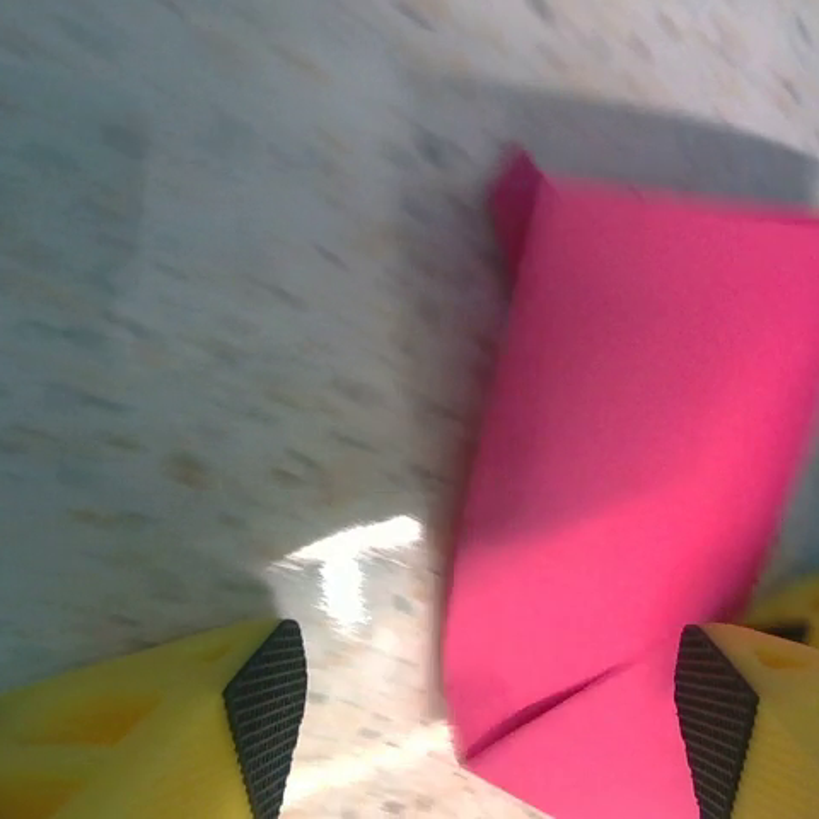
gripper-frame in-plane end effector move to the pink paper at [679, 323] (metres; count left and down as positive): (-0.033, -0.033)
the pink paper forward offset from the jaw tips along the gripper's pointing direction (metres): 0.044
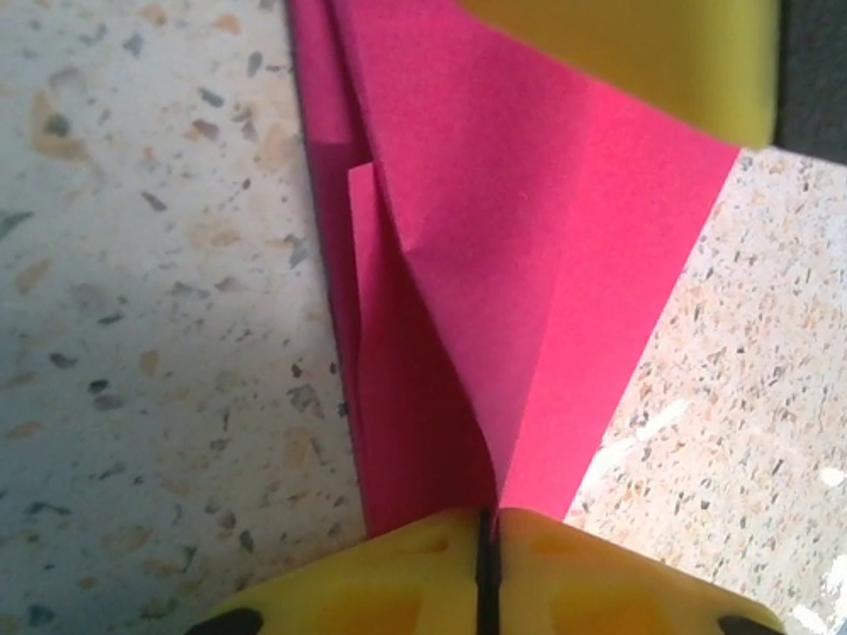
gripper-frame in-plane end effector move to the paper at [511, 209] (metres; positive means left and down): (-0.003, -0.043)
the paper forward offset from the jaw tips along the gripper's pointing direction (metres): 0.016
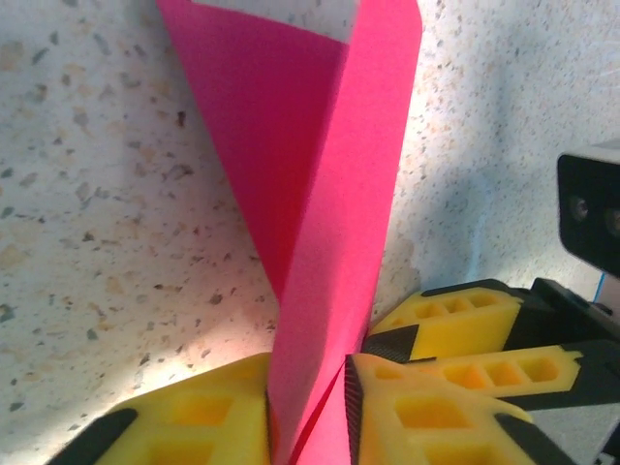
gripper-frame in-plane end effector move to the paper at [304, 108] (metres; count left and down as positive): (0.003, -0.058)
the paper at [304, 108] forward offset from the jaw tips along the gripper's pointing direction (metres): 0.028
